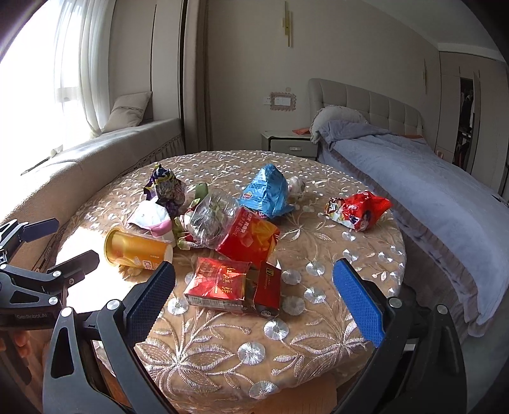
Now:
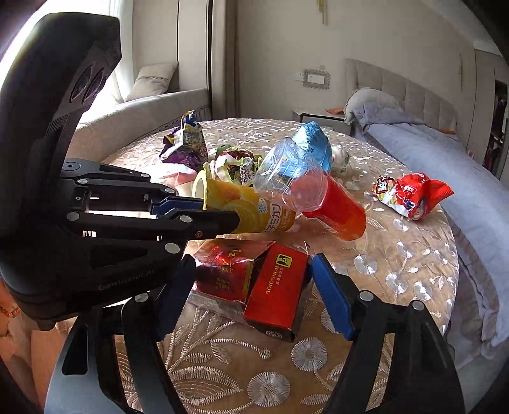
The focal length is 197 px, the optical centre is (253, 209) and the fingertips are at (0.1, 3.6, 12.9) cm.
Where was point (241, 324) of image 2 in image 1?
[229, 313]
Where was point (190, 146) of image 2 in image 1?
[165, 197]
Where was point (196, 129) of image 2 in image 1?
[168, 179]
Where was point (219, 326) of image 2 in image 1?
[213, 317]
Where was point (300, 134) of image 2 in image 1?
[260, 175]
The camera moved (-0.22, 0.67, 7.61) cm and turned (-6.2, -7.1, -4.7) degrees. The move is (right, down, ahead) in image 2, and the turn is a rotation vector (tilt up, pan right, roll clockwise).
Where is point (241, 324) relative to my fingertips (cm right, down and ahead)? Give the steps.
Same point in image 1: (229, 313)
Lens distortion: significant, but it mostly cancels in the depth
Without the rotation = (229, 313) rotated by (6.2, 7.1, 4.7) degrees = (247, 285)
Disparity in y = 285 - 324 = -39 px
Pixels from centre = 285 - 209 = 76 px
Depth = (focal length * move down - pixels from centre * move ahead) / disparity = (197 * 0.67 - 76 * 7.61) / (-39) = (131.99 - 578.36) / (-39) = -446.37 / (-39) = 11.4 cm
Right of the camera ~ -0.8 cm
Down from the camera ~ 7.6 cm
Offset = (right, down, depth) - fingertips = (-0.8, 7.6, 11.4) - (0.1, 3.6, 12.9) = (-0.9, 4.0, -1.5) cm
Would the fingertips close on that exact spot? no
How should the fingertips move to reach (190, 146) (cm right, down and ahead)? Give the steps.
Same point in image 1: (165, 197)
Lens distortion: too large to triangulate
Depth by eye ~ 24.3 cm
Right of the camera ~ -8.5 cm
Down from the camera ~ -8.3 cm
Offset = (right, down, depth) - fingertips = (-8.5, -8.3, 24.3) - (0.1, 3.6, 12.9) = (-8.6, -11.9, 11.4) cm
Would the fingertips close on that exact spot? no
